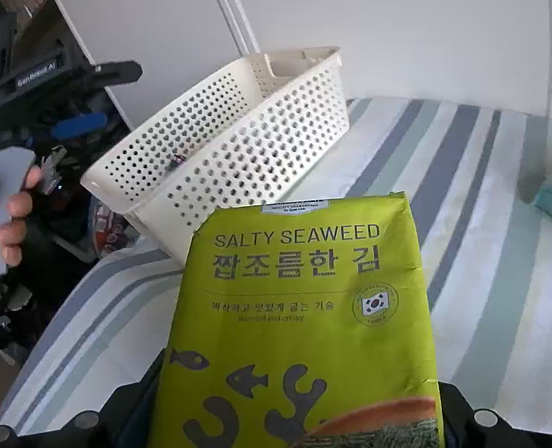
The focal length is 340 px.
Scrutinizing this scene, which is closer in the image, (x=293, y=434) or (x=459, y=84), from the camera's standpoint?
(x=293, y=434)

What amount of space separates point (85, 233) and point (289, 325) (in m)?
1.31

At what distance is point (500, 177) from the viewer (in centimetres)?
27.1

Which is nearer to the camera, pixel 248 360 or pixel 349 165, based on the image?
pixel 248 360

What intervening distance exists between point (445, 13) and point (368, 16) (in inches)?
3.82

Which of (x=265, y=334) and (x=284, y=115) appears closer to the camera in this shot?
(x=265, y=334)

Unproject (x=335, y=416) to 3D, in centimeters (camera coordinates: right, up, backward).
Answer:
(1.4, -4.6, -6.9)

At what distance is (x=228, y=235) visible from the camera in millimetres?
110

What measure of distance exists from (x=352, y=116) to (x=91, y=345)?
0.39m

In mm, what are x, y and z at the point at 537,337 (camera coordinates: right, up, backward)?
(174, -70, -163)

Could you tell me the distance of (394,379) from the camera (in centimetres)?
7.2

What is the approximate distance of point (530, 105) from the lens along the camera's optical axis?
1.029 ft

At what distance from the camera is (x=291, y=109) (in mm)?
305

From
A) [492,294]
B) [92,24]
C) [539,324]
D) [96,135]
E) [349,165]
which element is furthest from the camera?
[96,135]

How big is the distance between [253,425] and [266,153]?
0.26 metres

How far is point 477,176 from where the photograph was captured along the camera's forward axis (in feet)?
0.92

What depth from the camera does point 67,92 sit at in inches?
7.26

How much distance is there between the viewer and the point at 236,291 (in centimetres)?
9.6

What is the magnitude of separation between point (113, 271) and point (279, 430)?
279 millimetres

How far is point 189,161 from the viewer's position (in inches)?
9.60

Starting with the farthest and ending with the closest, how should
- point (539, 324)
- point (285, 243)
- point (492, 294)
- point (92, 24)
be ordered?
1. point (92, 24)
2. point (492, 294)
3. point (539, 324)
4. point (285, 243)

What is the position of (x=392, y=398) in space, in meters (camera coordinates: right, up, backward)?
(0.028, -0.042, -0.070)
